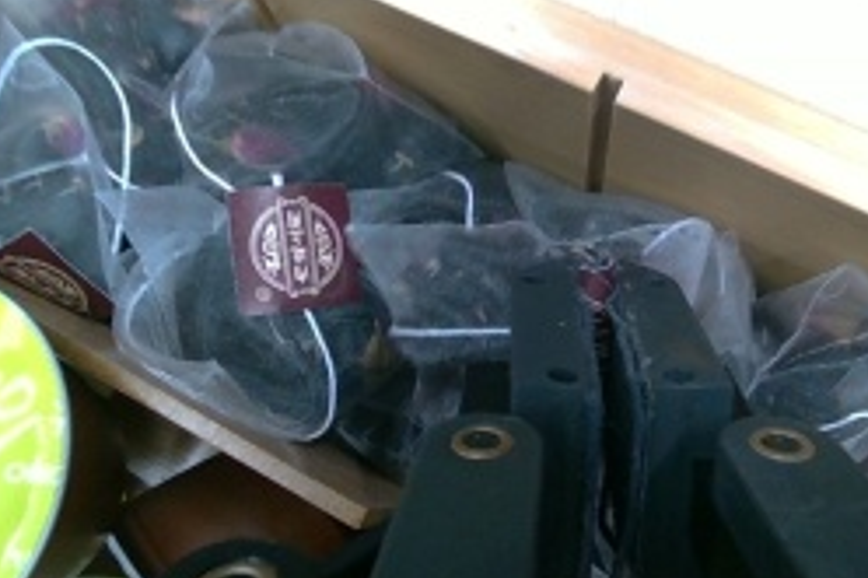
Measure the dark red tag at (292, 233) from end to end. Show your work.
Real span ≈ 2.0 cm
Edges: (287, 189), (301, 310)
Span in pixels = √((301 − 287)² + (310 − 189)²) = 122 px
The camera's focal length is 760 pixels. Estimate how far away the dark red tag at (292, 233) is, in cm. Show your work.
Depth = focal length × real span ÷ span in pixels = 760 × 2.0 ÷ 122 = 12.5 cm
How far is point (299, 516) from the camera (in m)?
0.126
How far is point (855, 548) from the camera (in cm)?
5.8
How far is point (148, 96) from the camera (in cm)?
13.8
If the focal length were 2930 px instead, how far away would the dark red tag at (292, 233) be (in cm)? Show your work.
Depth = focal length × real span ÷ span in pixels = 2930 × 2.0 ÷ 122 = 48.0 cm
